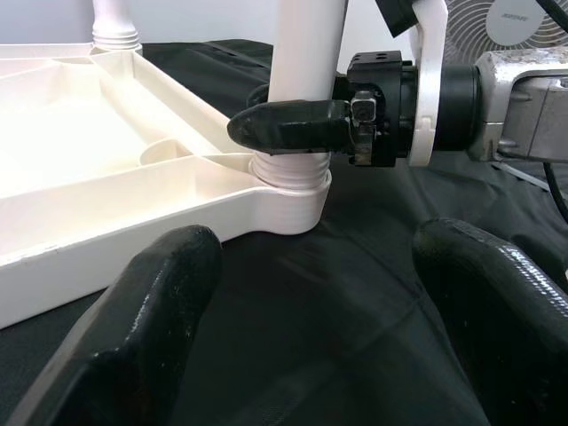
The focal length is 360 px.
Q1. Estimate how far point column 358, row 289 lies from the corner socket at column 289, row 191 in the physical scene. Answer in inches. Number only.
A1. 3

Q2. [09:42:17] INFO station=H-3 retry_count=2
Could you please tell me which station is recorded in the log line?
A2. The station recorded in the log line is H-3.

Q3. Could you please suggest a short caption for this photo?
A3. Robot gripper at work

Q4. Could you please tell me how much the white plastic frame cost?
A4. I can't tell the price of the white plastic frame from the photo.

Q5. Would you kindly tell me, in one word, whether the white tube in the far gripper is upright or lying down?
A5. Upright

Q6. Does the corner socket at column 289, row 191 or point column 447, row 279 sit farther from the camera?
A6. corner socket at column 289, row 191

